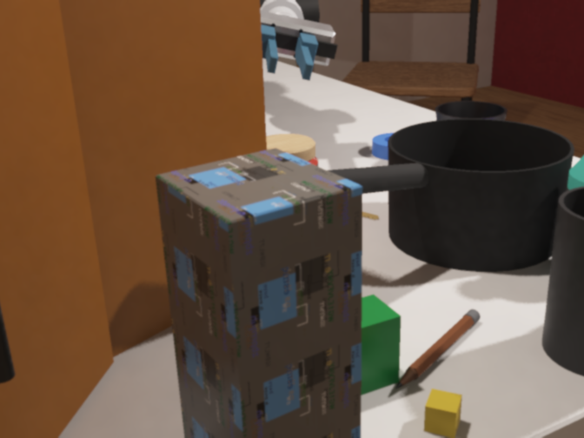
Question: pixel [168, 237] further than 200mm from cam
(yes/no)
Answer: yes

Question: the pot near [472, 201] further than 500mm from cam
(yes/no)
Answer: yes

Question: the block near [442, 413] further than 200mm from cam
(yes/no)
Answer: yes

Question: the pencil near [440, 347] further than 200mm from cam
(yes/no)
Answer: yes

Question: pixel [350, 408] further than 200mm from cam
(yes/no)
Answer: yes

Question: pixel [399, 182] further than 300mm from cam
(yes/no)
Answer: yes

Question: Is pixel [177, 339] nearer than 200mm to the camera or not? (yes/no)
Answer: no

